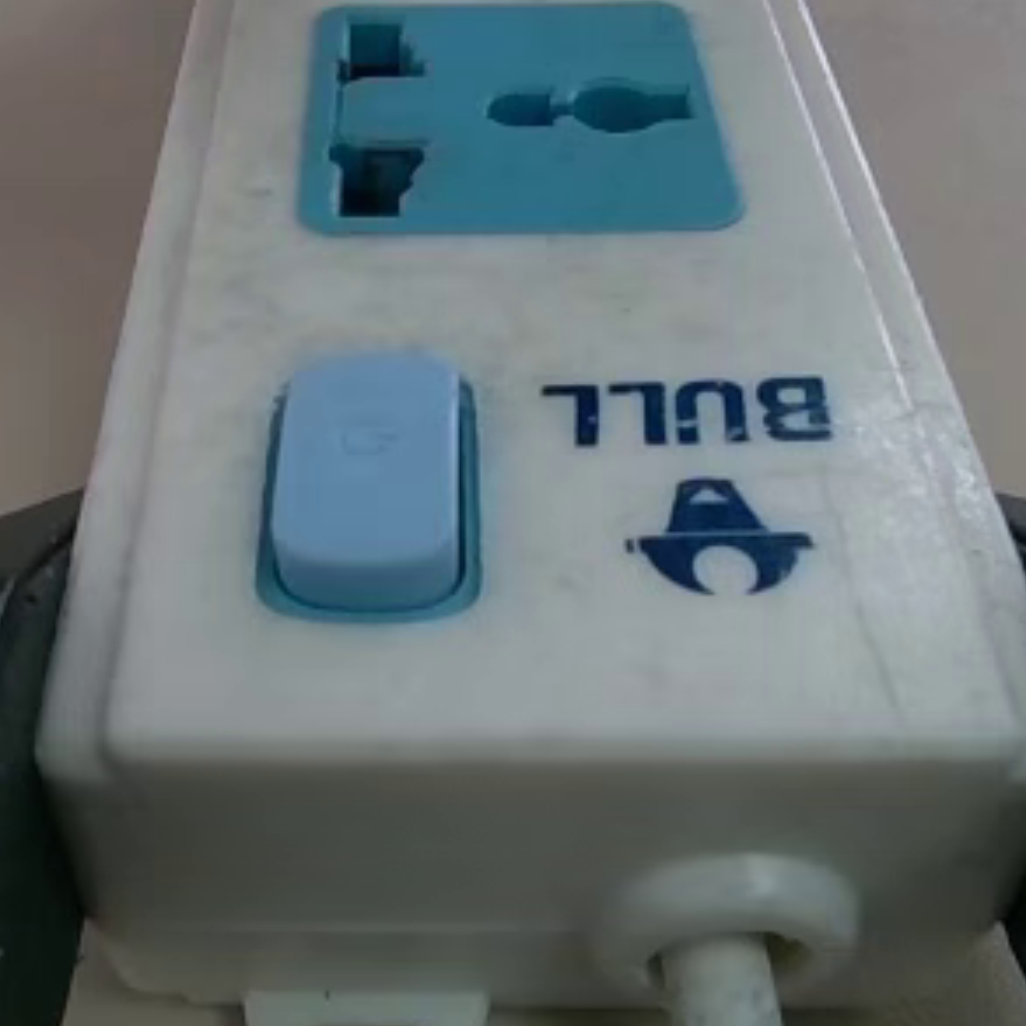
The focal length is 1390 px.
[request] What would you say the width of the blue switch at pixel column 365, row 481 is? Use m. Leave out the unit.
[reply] 0.011
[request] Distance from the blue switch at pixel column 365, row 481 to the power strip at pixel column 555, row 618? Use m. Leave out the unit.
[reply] 0.014
